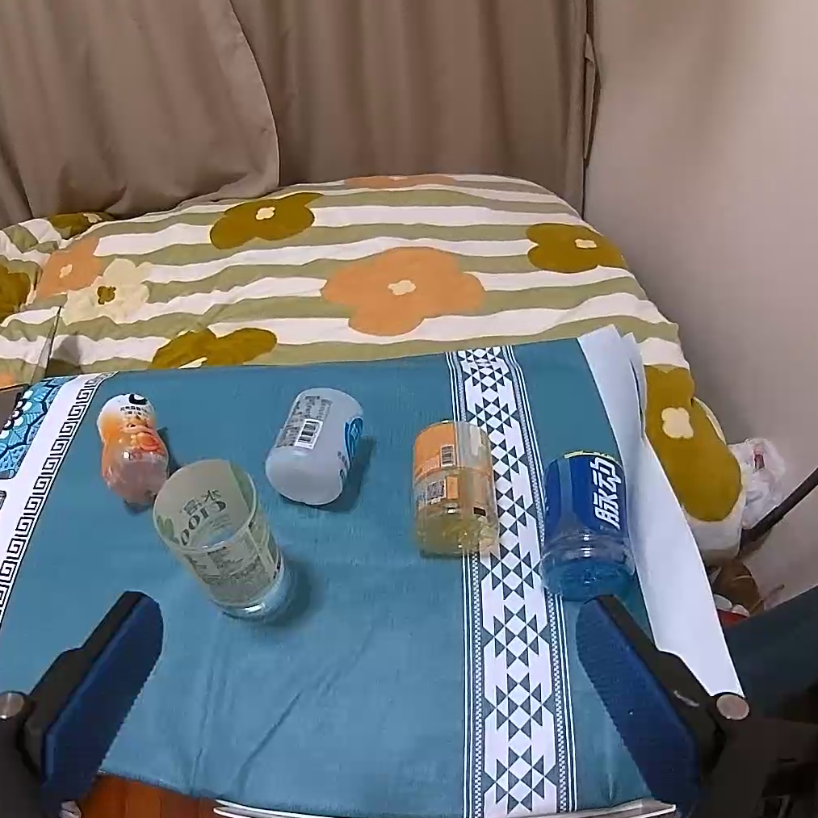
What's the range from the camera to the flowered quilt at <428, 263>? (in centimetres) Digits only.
92.3
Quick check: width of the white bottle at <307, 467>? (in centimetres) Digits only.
5.8
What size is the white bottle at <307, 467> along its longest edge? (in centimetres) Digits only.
9.1
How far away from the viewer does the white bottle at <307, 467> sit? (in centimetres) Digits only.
35.4
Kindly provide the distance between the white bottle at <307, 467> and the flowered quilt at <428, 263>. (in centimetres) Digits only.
71.0
